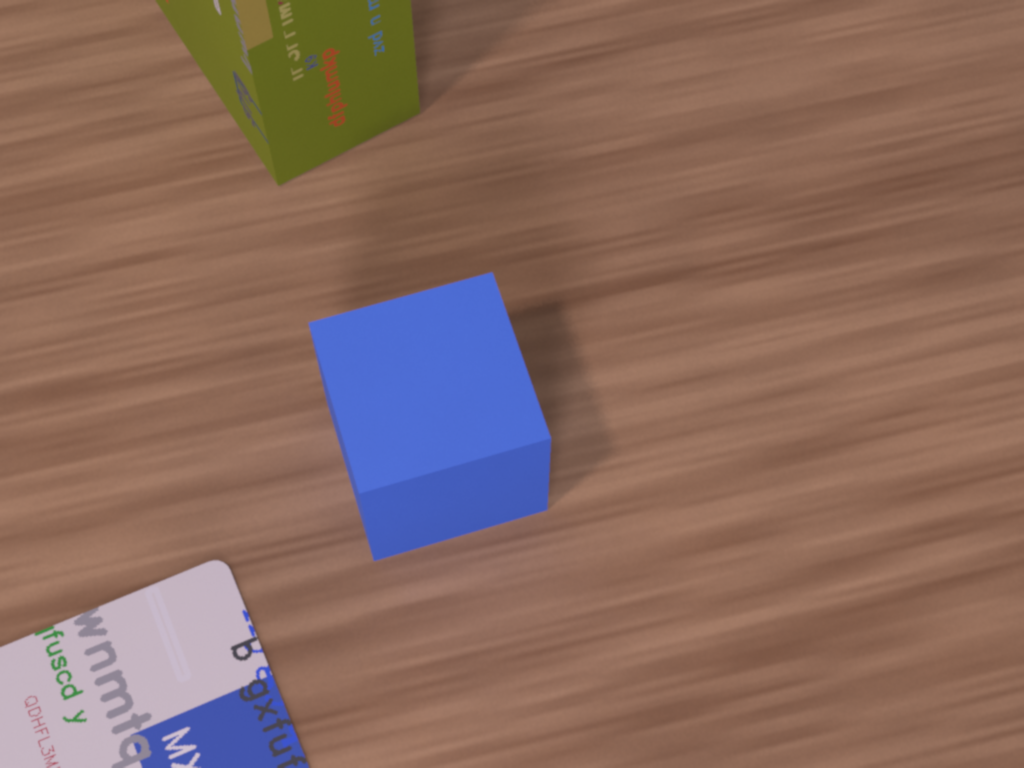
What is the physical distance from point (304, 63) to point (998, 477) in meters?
0.16

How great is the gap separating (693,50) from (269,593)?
15.3 cm

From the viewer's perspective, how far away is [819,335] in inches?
13.76

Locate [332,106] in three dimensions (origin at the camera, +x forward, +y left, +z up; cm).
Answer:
(35.1, 3.7, 5.7)

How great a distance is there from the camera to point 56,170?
366 mm

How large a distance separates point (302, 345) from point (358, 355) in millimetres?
43

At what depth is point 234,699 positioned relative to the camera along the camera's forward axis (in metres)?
0.32

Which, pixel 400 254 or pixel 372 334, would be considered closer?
pixel 372 334

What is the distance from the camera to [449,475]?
0.30 metres

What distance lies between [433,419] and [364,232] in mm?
70

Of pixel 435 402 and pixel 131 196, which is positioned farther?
pixel 131 196

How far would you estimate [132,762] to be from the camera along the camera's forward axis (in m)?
0.31

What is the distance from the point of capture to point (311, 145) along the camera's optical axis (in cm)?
35.8

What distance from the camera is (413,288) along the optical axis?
1.162 ft

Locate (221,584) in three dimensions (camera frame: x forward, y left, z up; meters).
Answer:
(0.326, 0.055, -0.038)

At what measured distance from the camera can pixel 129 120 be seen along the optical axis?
372mm
